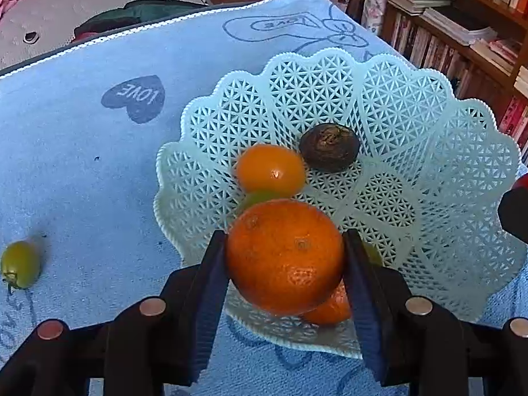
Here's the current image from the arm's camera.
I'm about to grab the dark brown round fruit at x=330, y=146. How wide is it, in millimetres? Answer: 42 mm
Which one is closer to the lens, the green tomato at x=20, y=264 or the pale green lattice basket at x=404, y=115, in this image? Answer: the green tomato
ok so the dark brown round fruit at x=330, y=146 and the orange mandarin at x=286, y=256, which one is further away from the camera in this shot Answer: the dark brown round fruit
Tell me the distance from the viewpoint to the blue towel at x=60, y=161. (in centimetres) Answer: 24.7 cm
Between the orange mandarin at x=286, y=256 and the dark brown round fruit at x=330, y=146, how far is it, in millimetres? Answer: 143 mm
